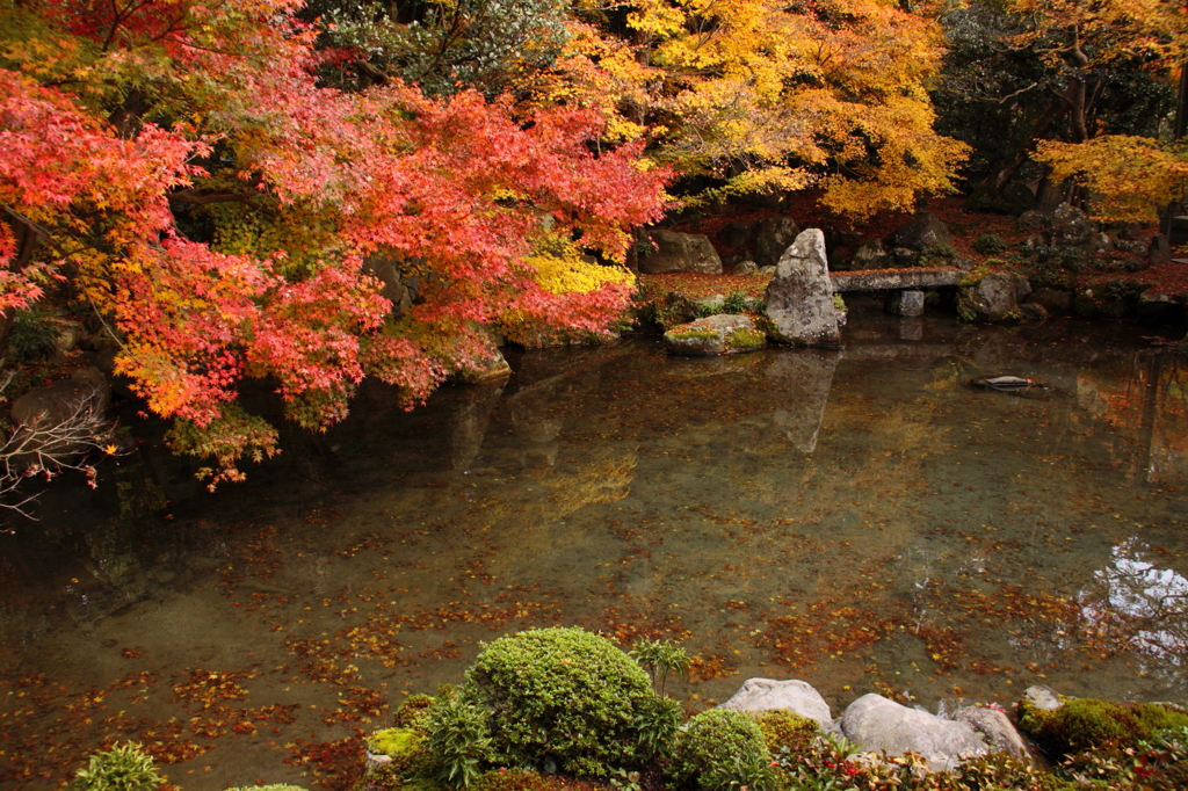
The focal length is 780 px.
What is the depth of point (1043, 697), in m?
5.070
